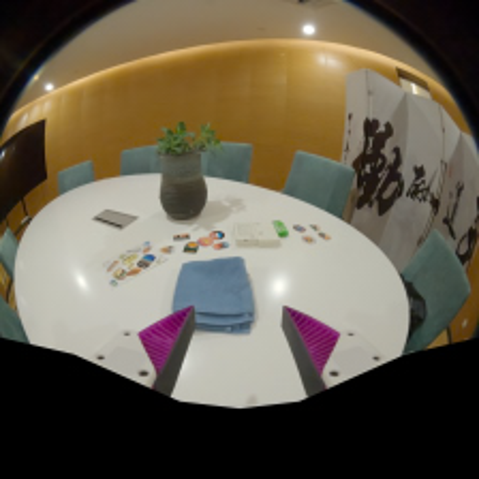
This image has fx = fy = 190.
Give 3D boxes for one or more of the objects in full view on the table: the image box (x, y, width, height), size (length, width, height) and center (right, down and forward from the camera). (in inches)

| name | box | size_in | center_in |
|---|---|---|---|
| folded blue cloth | [173, 257, 81, 77] | [7.1, 6.3, 2.7] | [-2.3, 5.0, 16.5] |

